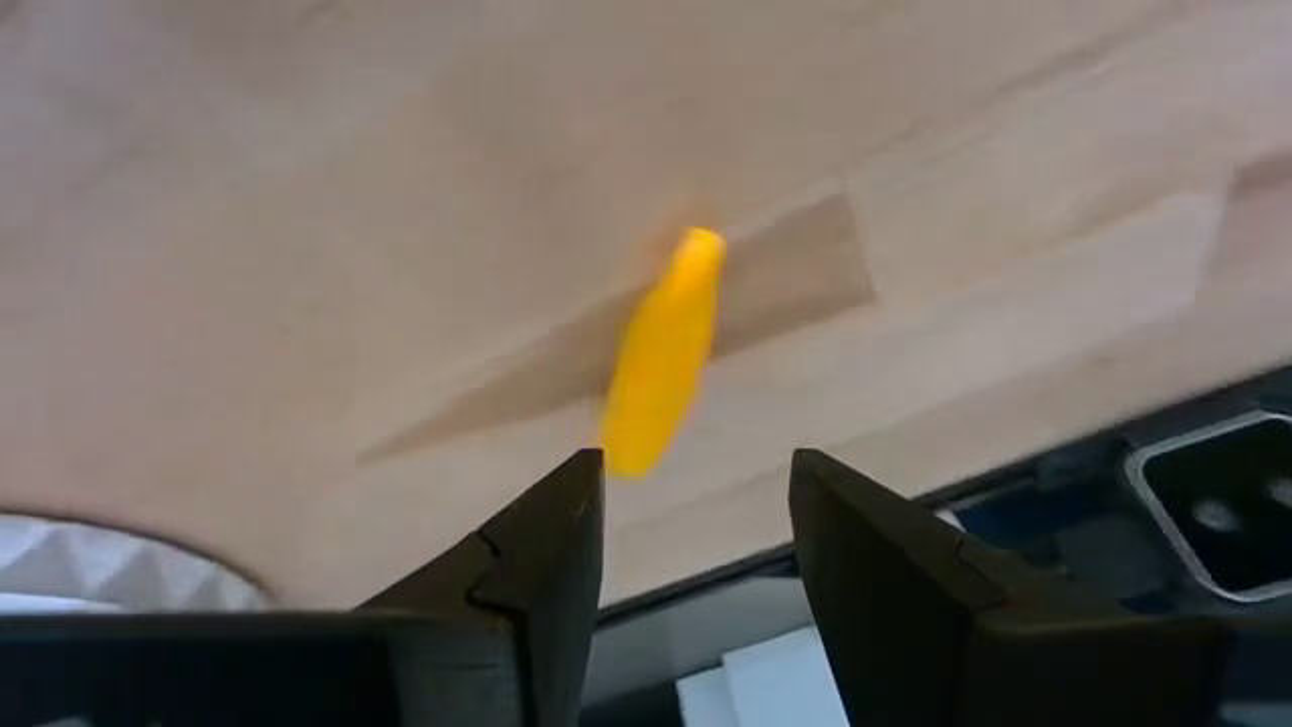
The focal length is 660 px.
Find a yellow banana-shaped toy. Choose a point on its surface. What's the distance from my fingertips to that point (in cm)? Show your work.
Where the fingertips would meet: pixel (710, 483), depth: about 11.0 cm
Yellow banana-shaped toy: pixel (665, 358), depth: about 12.4 cm
Forward = object depth - fingertip depth = 12.4 - 11.0 = 1.4 cm
Right of the fingertips: about -0.7 cm
Down from the fingertips: about -2.1 cm
Distance = sqrt(forward^2 + right^2 + down^2) = sqrt(1.4^2 + (-0.7)^2 + (-2.1)^2) = 2.6 cm
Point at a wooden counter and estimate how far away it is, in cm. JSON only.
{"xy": [305, 225], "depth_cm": 10.4}
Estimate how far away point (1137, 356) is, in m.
0.18
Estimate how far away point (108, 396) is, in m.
0.12
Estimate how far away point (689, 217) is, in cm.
11.6
